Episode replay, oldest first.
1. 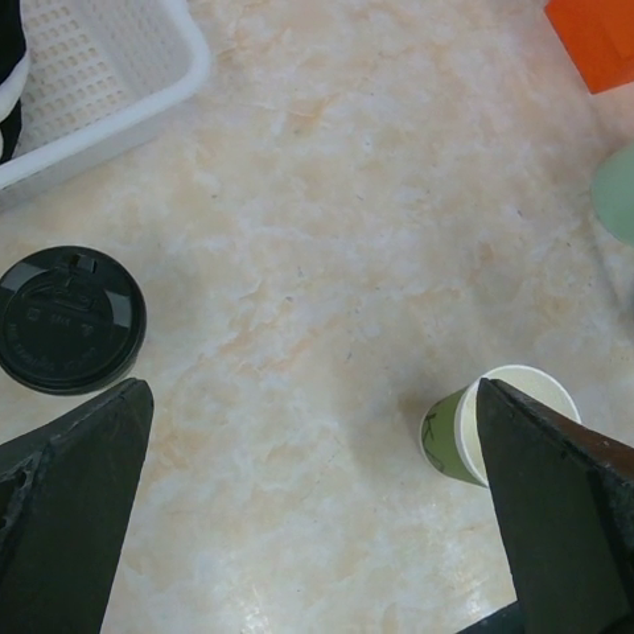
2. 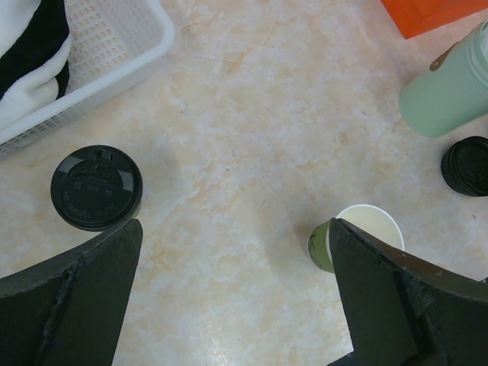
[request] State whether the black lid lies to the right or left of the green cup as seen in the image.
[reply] left
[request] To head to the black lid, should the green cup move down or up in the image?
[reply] down
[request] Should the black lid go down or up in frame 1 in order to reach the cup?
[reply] down
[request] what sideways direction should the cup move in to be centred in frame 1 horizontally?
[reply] left
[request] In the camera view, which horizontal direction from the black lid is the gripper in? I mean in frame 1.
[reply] right
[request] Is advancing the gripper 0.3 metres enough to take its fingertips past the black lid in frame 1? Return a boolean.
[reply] True
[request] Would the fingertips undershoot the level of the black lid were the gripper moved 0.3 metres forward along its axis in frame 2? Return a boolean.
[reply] False
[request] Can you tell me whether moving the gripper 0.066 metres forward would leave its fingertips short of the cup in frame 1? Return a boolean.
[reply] True
